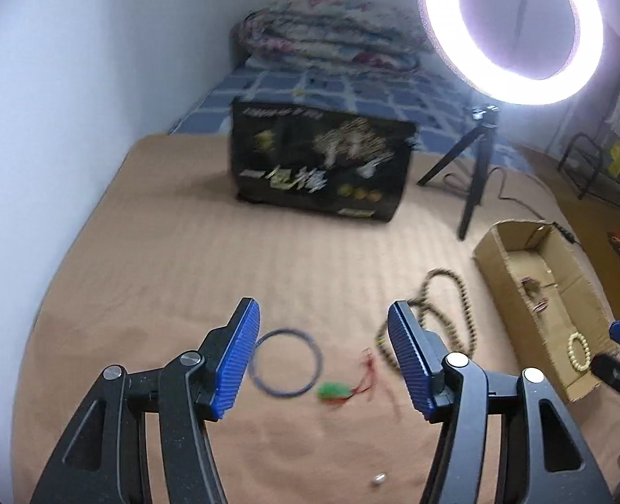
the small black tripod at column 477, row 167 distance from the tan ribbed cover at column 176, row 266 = 42.6 centimetres
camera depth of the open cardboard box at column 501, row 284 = 28.4 centimetres
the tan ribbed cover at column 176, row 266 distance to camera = 31.2 centimetres
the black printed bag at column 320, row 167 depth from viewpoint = 34.3 centimetres
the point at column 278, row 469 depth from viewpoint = 18.9 centimetres
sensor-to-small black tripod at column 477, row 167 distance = 33.2 centimetres
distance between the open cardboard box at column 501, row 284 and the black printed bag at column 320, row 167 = 27.6 centimetres
